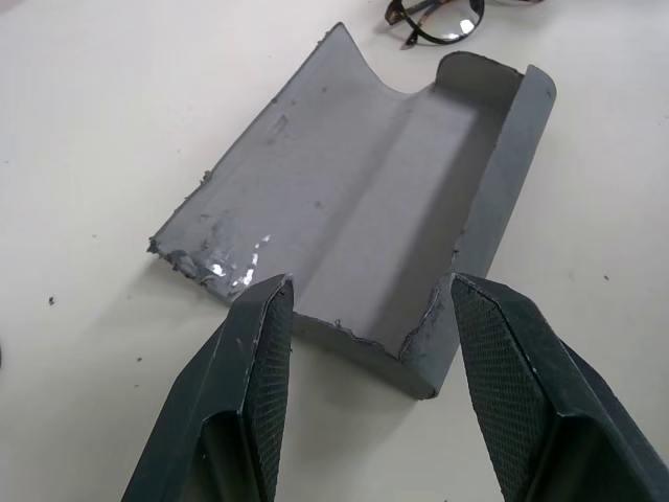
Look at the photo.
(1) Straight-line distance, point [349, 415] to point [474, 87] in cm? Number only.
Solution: 16.9
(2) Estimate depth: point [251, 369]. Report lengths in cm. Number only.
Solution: 6.5
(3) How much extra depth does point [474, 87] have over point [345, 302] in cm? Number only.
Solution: 4.9
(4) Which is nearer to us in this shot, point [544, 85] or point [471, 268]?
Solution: point [471, 268]
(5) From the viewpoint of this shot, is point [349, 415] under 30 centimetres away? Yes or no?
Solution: yes
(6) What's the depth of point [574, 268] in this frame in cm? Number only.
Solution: 15.7
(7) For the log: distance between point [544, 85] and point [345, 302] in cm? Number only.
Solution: 12.9
